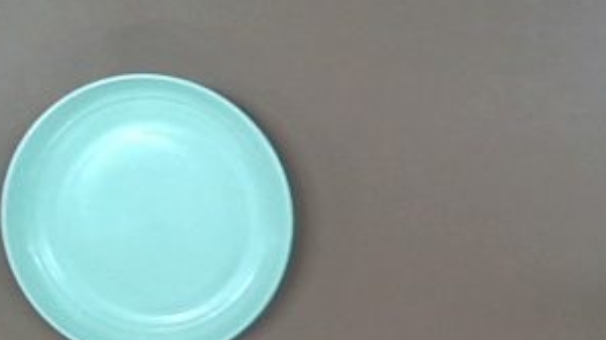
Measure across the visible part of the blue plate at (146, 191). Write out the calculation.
Physical size ≈ 19.7 cm
Edge pixels: (3, 218), (291, 218)
Size in the image = 291 − 3 = 288 px
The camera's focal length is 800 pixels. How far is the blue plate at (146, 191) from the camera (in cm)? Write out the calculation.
Distance from the camera = focal length × physical size ÷ size in the image = 800 × 19.7 ÷ 288 = 54.7 cm
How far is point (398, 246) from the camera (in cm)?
56.4
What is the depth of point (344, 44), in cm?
54.2
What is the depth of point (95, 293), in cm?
56.6
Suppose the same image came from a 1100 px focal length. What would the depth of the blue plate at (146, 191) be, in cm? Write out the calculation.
Distance from the camera = focal length × physical size ÷ size in the image = 1100 × 19.7 ÷ 288 = 75.2 cm
